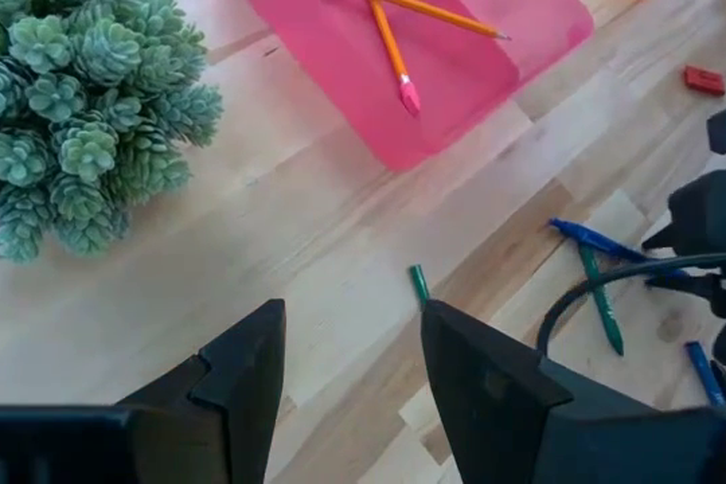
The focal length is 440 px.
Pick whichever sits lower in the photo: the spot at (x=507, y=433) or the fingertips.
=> the spot at (x=507, y=433)
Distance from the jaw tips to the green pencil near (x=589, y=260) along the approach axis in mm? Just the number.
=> 224
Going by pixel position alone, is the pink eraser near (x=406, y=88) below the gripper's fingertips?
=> no
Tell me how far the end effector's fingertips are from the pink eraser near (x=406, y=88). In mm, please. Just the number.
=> 274
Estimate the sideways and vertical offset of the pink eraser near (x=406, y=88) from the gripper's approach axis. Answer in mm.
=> 55 to the right; 55 up
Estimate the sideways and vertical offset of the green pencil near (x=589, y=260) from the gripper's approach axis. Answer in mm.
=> 203 to the right; 73 down
